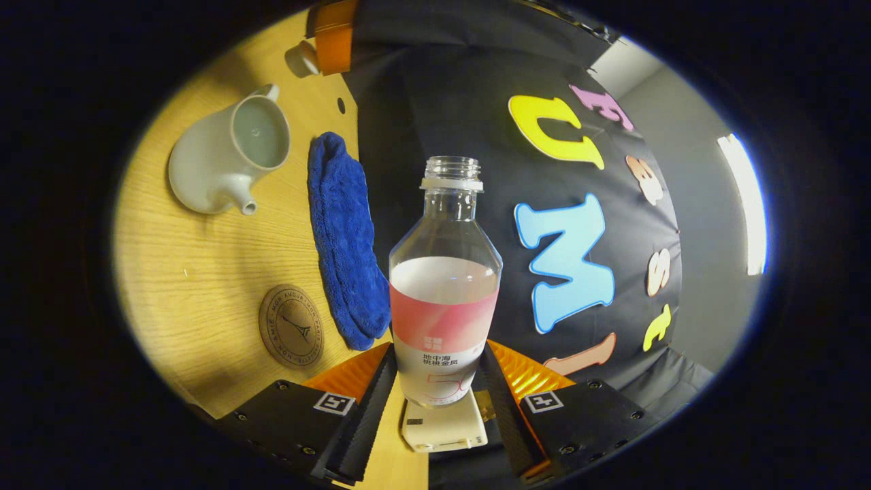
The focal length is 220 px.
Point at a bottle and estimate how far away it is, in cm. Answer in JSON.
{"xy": [446, 260], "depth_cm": 8.9}
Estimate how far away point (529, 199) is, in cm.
46.8
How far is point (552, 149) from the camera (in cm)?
47.5
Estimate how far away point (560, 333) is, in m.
0.459
